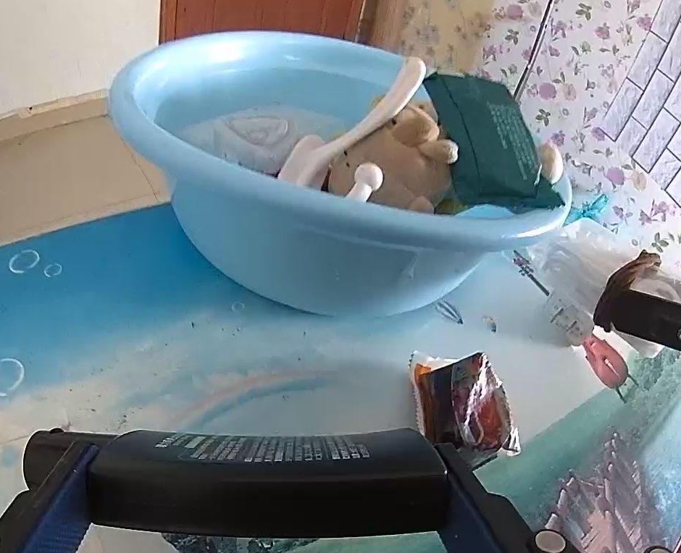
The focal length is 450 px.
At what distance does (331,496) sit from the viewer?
0.092 metres

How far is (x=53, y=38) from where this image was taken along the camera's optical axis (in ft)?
3.535

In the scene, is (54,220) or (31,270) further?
(54,220)

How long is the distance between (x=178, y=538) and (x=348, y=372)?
0.109m

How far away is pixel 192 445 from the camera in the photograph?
4.01 inches

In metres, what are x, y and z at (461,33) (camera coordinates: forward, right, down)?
(1.498, 0.501, -0.936)

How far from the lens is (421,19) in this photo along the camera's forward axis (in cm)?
160.9

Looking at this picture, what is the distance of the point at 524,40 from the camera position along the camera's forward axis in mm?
1311

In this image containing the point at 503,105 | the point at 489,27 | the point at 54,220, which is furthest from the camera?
the point at 489,27

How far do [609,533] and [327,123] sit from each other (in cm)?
30.7

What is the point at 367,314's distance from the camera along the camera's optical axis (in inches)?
8.65

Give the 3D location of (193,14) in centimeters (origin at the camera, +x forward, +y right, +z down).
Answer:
(133.8, -47.5, -96.1)

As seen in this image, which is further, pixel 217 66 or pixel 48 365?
pixel 217 66

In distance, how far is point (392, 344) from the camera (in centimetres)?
22.9

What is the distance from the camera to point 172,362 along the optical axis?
0.615ft

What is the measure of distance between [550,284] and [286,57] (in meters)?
0.257

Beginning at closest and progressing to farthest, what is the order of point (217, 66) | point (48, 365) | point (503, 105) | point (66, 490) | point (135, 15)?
point (66, 490), point (48, 365), point (503, 105), point (217, 66), point (135, 15)

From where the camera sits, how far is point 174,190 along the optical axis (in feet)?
0.662

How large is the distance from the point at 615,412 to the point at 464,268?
5.92 inches

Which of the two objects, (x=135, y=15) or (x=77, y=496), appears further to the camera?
(x=135, y=15)

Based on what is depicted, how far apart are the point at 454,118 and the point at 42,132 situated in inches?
61.65

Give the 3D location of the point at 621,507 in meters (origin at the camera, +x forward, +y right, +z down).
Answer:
(0.187, 0.164, 0.118)

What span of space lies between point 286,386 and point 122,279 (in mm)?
106
